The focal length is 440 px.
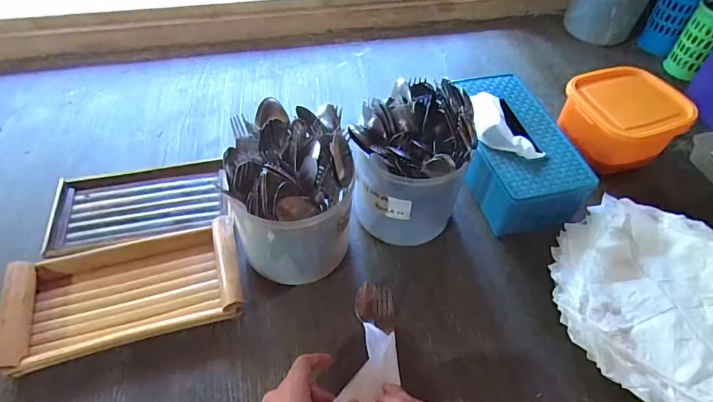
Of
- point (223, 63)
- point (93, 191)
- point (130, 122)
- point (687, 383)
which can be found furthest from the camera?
point (223, 63)

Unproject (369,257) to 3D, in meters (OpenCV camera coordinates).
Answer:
(0.017, 0.072, 0.565)

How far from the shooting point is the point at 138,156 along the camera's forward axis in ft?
2.195

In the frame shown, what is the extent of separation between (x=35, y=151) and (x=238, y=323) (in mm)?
447

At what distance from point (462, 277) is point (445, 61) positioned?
18.19 inches

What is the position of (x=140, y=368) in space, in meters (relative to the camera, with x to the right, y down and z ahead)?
(-0.231, 0.179, 0.473)

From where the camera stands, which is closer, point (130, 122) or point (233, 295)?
point (233, 295)

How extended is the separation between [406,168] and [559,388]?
28.7 centimetres

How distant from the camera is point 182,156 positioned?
0.674 metres

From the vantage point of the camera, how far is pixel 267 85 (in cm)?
77.1

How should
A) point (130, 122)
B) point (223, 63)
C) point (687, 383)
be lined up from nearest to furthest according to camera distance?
point (687, 383), point (130, 122), point (223, 63)

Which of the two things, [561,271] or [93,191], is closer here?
[561,271]

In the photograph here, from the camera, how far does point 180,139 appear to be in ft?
2.270

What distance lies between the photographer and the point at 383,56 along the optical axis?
0.852 m

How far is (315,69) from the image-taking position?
2.689 ft

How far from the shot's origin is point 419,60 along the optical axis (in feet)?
2.757

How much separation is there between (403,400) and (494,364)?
13.4cm

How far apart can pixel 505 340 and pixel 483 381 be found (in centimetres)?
5.3

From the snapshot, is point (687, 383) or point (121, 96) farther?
point (121, 96)

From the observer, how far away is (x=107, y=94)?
0.756 metres

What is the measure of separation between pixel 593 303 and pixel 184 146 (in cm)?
59.5

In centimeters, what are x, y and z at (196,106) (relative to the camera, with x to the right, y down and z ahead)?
(-26.5, -15.7, 73.2)

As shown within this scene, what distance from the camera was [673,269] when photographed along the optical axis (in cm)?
52.6
